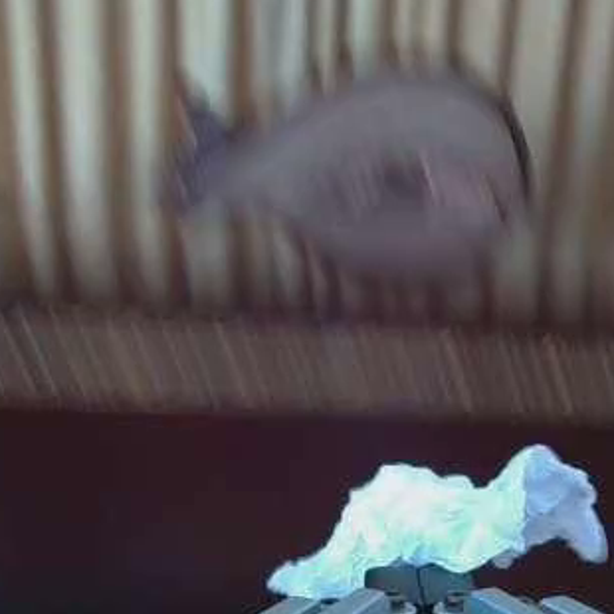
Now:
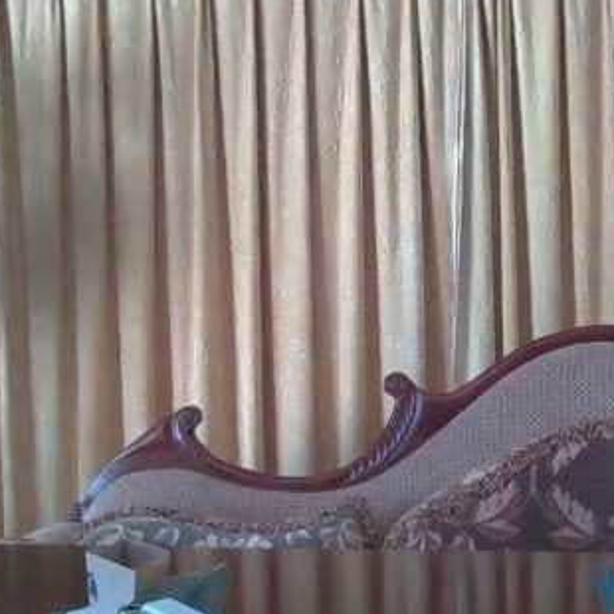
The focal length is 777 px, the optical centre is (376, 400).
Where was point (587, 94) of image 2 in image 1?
out of view
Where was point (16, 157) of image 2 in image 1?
out of view
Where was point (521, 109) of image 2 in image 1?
out of view
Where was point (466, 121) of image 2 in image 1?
out of view
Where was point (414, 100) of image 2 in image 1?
out of view
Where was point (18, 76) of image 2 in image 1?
out of view
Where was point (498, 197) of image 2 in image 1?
out of view
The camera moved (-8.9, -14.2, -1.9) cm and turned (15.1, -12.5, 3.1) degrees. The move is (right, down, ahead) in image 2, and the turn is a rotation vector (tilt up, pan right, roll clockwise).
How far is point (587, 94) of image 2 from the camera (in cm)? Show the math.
Match in image 1: out of view, so can't triangulate
Depth ~ 239.1 cm
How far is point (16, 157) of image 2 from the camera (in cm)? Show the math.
Match in image 1: out of view, so can't triangulate
Depth ~ 258.9 cm
